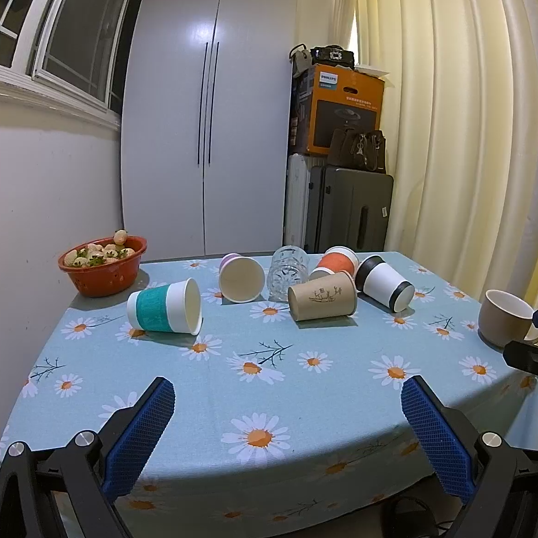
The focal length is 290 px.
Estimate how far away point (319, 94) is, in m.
1.215
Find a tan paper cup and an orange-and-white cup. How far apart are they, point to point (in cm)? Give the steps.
Tan paper cup: at (328, 297), depth ≈ 40.0 cm
Orange-and-white cup: at (338, 259), depth ≈ 49.7 cm
Difference in the image plane ≈ 7.5 cm
Depth difference = 49.7 − 40.0 = 9.7 cm
Total distance = √(difference in the image plane² + depth difference²) = √(7.5² + 9.7²) = 12.3 cm
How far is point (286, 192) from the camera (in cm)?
173.0
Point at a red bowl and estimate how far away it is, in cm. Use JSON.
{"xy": [103, 280], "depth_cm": 41.2}
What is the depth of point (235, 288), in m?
0.453
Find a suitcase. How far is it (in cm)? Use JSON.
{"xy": [348, 207], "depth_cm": 133.0}
